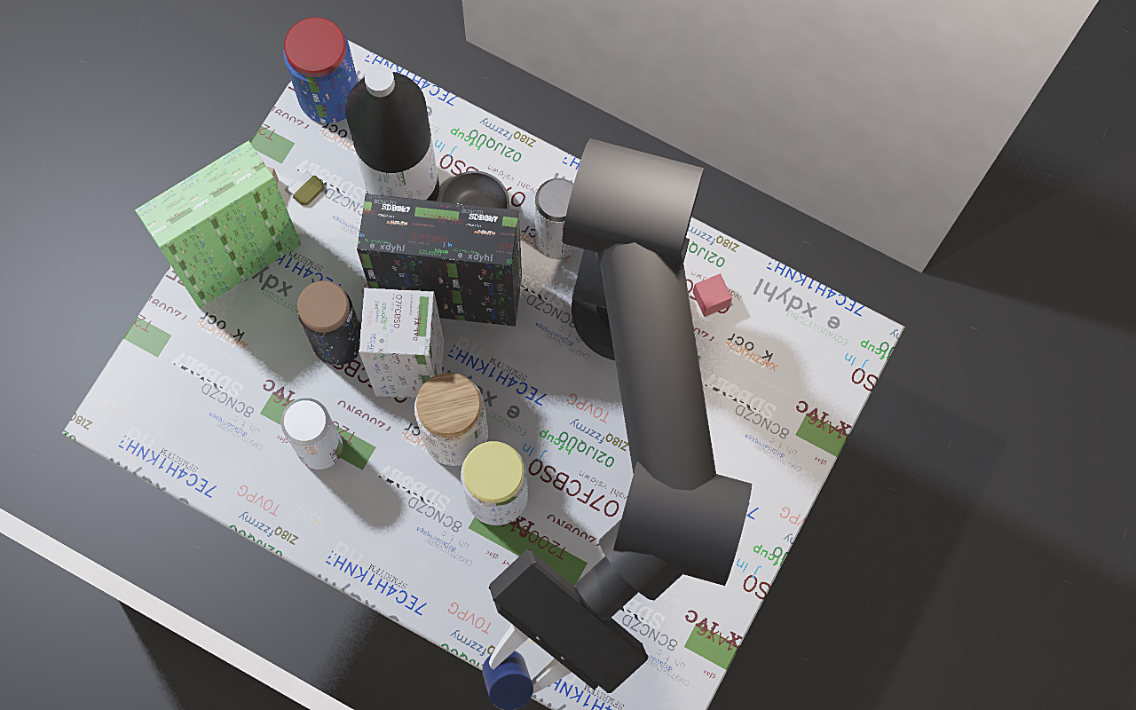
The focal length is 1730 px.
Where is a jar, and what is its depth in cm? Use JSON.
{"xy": [451, 417], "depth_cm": 186.2}
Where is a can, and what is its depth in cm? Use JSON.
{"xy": [311, 433], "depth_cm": 187.0}
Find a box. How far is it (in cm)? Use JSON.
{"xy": [221, 224], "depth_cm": 188.2}
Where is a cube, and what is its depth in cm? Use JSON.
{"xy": [712, 295], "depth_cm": 202.3}
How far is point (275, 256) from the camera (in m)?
2.053
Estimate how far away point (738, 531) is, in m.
1.533
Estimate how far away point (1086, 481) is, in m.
2.623
